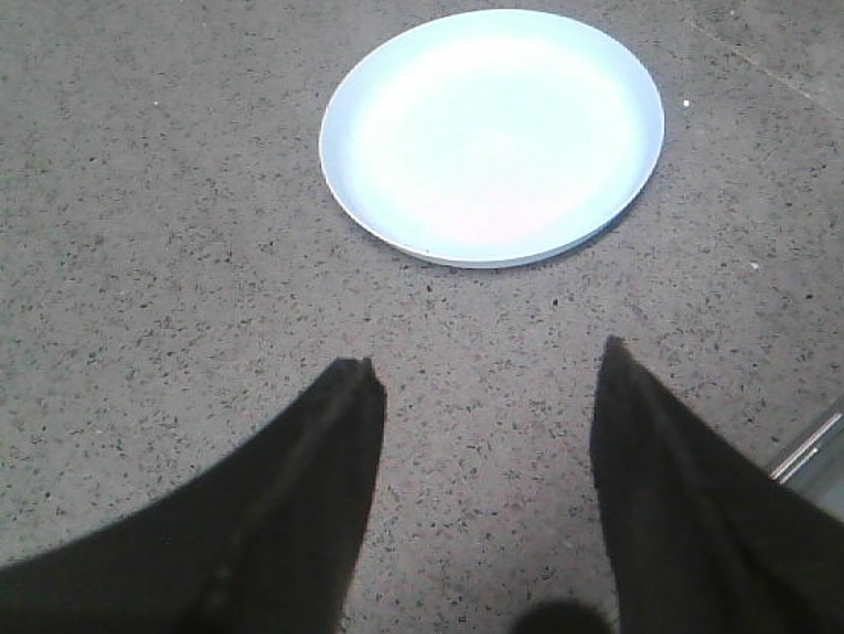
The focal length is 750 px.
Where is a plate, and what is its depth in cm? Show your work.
Pixel: (492, 134)
Opposite edges: (320, 138), (661, 138)
Size in the image = 661 − 320 = 341 px
Actual size ≈ 18.0 cm
Distance from the camera = focal length × actual size / size in the image = 750 × 18.0 / 341 = 39.6 cm
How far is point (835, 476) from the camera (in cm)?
29.7
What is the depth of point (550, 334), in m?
0.342
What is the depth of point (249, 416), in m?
0.331
